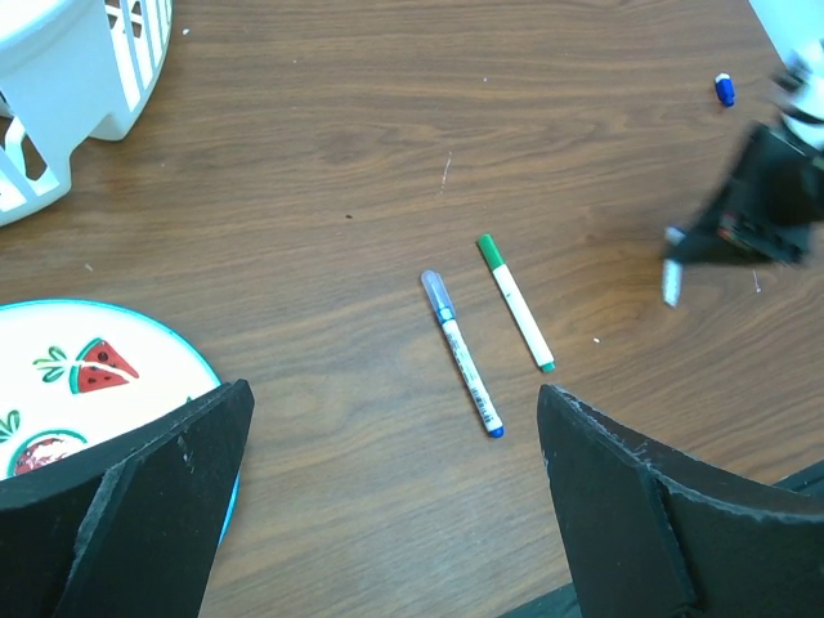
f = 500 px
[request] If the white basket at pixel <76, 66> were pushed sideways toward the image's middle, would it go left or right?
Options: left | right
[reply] right
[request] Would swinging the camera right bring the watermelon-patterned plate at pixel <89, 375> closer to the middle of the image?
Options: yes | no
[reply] no
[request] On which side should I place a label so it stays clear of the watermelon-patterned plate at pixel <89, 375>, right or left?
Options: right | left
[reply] right
